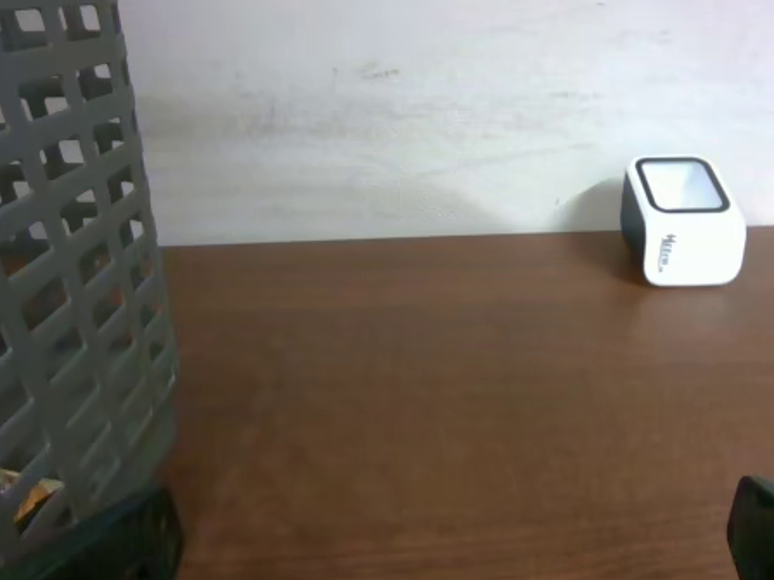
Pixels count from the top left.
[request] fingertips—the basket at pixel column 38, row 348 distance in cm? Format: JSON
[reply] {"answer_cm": 19.4}
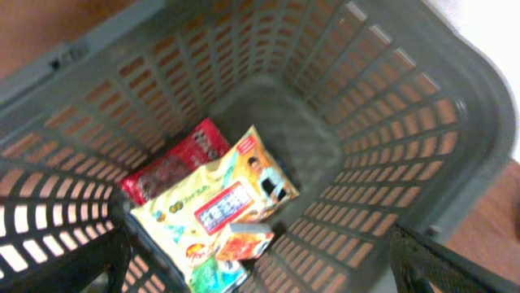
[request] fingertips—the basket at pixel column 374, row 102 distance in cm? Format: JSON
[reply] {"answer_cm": 30.5}
